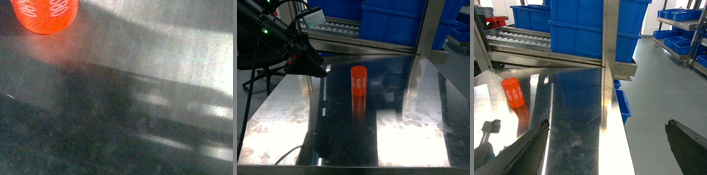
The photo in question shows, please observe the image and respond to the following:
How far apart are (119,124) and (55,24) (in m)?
0.082

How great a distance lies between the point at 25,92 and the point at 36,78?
0.48 inches

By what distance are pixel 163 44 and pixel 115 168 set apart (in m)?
0.096

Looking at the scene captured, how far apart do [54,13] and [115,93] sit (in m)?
0.071

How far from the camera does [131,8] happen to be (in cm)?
24.6

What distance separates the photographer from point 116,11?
0.244 m

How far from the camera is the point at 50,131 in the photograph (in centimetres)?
22.0

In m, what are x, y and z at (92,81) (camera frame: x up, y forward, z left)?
(0.004, 0.230, 0.017)

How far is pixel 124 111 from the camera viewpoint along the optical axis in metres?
0.230

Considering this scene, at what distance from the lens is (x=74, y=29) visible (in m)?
0.237

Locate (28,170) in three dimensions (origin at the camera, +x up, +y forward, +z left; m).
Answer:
(-0.055, 0.213, 0.058)

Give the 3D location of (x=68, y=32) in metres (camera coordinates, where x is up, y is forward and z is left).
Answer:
(0.041, 0.235, 0.036)

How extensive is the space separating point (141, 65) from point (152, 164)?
69 mm

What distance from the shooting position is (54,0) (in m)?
0.186

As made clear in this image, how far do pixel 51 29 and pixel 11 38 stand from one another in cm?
3.0

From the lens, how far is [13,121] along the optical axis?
21.6cm

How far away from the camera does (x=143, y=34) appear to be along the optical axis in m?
0.243

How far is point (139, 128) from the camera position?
0.230 m
